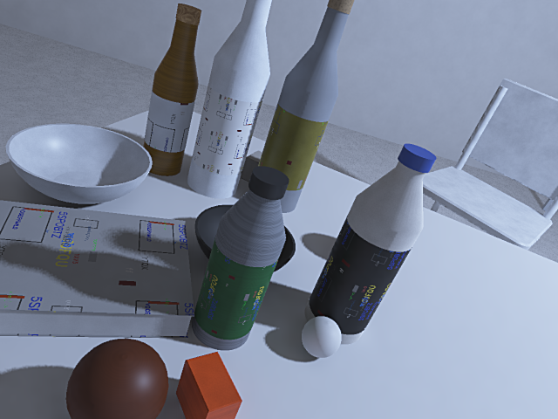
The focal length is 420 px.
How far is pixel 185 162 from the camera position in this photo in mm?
679

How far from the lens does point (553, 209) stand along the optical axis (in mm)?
1573

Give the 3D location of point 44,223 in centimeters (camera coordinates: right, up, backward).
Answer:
(-23.2, -1.4, -41.5)

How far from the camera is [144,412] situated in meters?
0.272

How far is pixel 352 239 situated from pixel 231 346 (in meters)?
0.150

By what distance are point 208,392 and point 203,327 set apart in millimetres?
86

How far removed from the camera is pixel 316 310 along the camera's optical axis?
1.444ft

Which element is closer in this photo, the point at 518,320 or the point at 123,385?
the point at 123,385

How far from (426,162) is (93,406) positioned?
12.05 inches

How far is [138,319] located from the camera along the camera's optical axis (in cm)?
36.3

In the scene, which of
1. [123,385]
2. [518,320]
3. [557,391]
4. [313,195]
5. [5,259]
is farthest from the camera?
[313,195]

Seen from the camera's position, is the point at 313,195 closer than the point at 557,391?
No

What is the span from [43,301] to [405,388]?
342mm

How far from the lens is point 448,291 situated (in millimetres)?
593

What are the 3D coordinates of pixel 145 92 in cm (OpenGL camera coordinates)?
(-87.3, 75.9, -273.7)

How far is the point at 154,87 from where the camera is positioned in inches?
22.31

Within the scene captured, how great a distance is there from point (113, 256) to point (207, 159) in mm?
220

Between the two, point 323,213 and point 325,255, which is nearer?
point 325,255

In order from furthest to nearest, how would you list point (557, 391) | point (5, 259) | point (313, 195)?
point (313, 195) > point (557, 391) > point (5, 259)

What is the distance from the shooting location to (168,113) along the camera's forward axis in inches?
22.56

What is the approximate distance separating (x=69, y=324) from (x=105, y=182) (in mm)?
253

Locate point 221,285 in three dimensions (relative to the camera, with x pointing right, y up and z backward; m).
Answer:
(-0.049, -0.064, -0.354)

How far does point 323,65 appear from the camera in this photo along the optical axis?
53.8 centimetres
